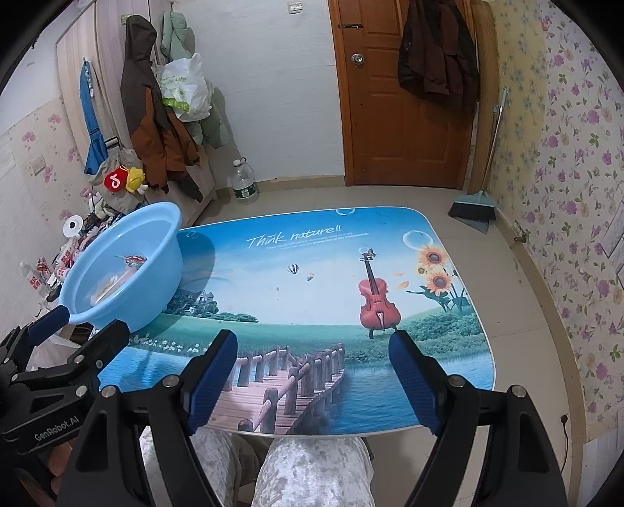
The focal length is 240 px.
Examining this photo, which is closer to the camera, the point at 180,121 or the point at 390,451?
the point at 390,451

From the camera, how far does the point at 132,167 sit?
0.779 metres

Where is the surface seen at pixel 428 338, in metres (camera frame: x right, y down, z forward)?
(0.124, 0.077, 0.228)

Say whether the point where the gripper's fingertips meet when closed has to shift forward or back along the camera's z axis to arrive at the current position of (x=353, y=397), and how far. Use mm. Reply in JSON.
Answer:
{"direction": "forward", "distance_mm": 66}

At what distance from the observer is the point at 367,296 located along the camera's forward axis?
0.918 ft

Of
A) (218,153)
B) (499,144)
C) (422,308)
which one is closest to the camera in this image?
(422,308)

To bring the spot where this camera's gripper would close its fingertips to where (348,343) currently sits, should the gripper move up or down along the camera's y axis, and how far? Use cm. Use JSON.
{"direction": "down", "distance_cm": 4.2}

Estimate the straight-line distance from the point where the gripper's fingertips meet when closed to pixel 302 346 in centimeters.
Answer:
12.2

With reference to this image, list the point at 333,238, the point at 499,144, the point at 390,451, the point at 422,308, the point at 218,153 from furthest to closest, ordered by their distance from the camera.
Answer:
the point at 218,153
the point at 499,144
the point at 390,451
the point at 333,238
the point at 422,308

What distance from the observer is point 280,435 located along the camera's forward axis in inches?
6.86

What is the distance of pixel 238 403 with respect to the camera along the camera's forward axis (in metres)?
0.199

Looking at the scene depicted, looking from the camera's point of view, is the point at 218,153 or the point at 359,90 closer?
the point at 359,90

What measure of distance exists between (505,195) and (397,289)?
137.8 centimetres

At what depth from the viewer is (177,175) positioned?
39.64 inches

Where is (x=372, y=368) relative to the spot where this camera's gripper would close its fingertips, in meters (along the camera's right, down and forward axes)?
(0.057, 0.062, 0.085)

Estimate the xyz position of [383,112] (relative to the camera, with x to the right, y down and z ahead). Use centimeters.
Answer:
(43.6, -95.9, 120.1)

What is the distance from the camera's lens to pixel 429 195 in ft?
4.778

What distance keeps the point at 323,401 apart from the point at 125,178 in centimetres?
113.4

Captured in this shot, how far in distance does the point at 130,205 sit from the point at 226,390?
1084 mm

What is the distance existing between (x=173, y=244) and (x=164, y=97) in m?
1.028

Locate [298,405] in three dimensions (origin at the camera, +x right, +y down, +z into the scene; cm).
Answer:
(-1.3, 12.8, 19.6)

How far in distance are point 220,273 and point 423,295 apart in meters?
0.283

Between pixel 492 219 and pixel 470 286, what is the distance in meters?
0.577

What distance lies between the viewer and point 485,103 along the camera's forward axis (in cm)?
87.7

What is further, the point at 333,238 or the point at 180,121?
the point at 180,121

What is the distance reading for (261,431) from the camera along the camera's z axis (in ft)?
0.583

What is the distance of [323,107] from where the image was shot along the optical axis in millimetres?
1238
